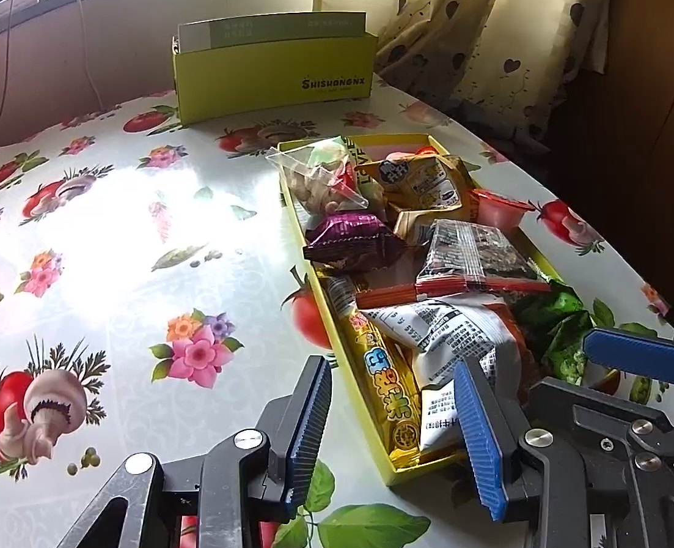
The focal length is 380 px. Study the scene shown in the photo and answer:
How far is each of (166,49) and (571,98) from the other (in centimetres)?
98.7

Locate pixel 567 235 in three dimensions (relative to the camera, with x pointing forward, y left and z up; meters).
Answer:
(0.308, -0.217, 0.037)

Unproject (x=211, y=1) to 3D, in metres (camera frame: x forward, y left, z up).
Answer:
(0.525, 0.248, 0.488)

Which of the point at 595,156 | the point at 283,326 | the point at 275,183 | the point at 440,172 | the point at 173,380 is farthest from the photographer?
the point at 595,156

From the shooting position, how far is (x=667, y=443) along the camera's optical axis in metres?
0.066

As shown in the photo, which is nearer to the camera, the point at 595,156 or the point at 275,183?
the point at 275,183

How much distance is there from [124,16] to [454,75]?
716mm

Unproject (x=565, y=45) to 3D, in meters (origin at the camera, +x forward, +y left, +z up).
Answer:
(0.665, -0.535, 0.566)

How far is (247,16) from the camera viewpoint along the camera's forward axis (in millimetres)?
361

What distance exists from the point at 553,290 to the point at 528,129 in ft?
2.939

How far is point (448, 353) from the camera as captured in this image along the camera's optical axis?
16.2cm

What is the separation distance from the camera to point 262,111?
17.98 inches

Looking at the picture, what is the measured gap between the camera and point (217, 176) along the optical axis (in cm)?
34.3

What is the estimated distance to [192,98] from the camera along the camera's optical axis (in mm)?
409

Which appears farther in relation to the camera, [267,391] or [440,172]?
[440,172]

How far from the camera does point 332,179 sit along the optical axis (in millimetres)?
252

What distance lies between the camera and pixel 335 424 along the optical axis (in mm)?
188

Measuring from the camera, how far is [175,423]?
0.181 m

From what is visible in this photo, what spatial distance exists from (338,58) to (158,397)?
1.477 feet

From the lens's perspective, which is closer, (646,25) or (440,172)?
(440,172)

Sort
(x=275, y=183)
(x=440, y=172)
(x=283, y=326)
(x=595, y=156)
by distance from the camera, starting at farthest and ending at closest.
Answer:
(x=595, y=156) > (x=275, y=183) > (x=440, y=172) > (x=283, y=326)

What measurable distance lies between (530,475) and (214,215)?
29.1cm

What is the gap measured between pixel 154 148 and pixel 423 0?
1.931 feet
